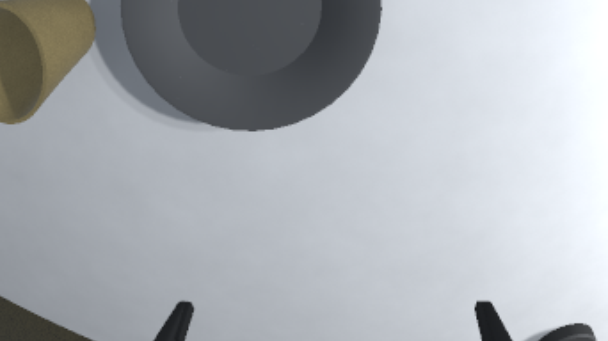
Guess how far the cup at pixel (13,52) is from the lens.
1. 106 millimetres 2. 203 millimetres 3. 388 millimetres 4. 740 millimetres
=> 2.
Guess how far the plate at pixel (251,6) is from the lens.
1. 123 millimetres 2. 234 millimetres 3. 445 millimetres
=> 2.
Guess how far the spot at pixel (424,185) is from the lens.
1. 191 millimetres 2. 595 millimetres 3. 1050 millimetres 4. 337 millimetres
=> 4.
